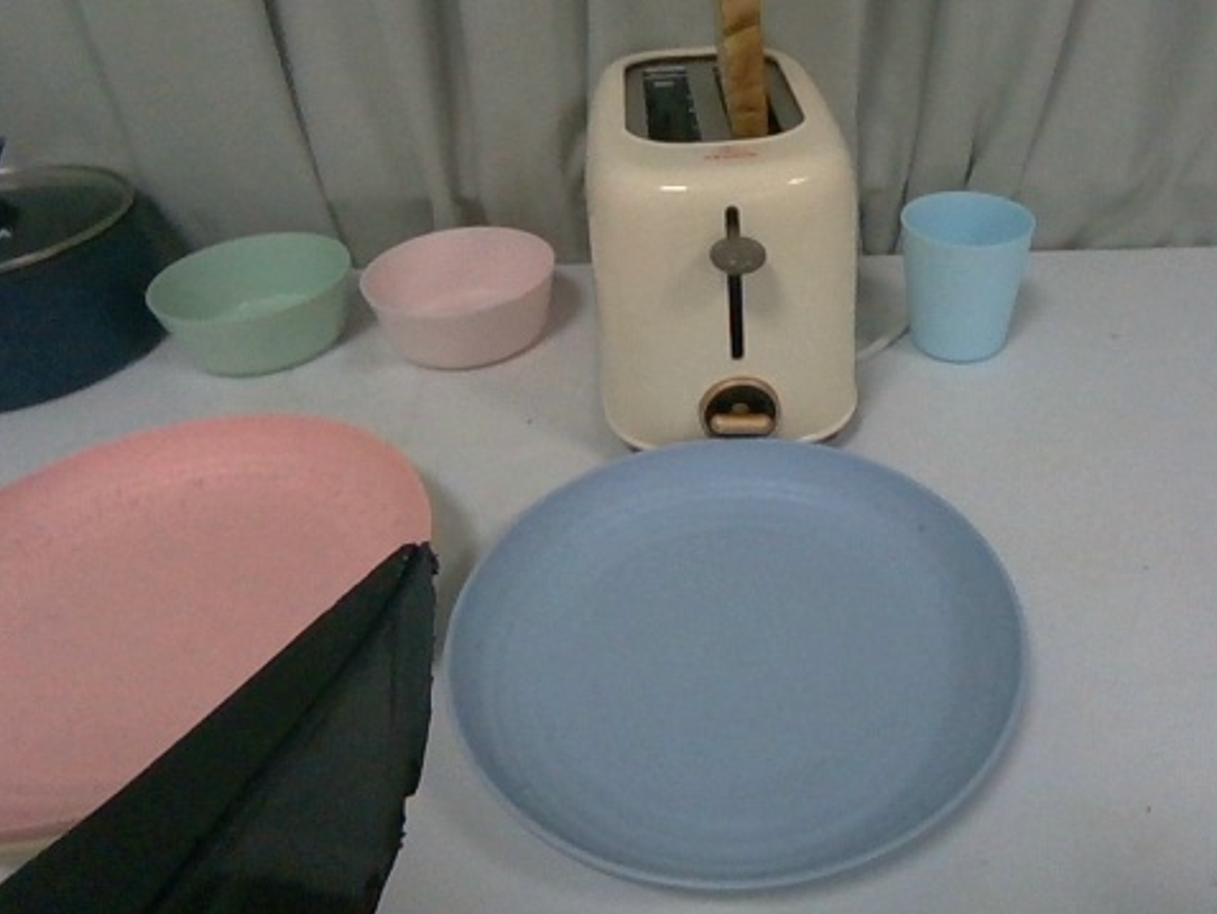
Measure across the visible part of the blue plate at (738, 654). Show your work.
Real size ≈ 22.0 cm
Edge pixels: (447, 665), (1021, 665)
Apparent size = 1021 − 447 = 574 px
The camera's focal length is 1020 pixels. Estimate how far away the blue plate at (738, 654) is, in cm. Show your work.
Depth = focal length × real size ÷ apparent size = 1020 × 22.0 ÷ 574 = 39.1 cm
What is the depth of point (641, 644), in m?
0.419
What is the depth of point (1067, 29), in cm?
62.9
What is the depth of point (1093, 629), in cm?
42.7
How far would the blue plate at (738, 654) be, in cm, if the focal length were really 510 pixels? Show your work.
Depth = focal length × real size ÷ apparent size = 510 × 22.0 ÷ 574 = 19.5 cm
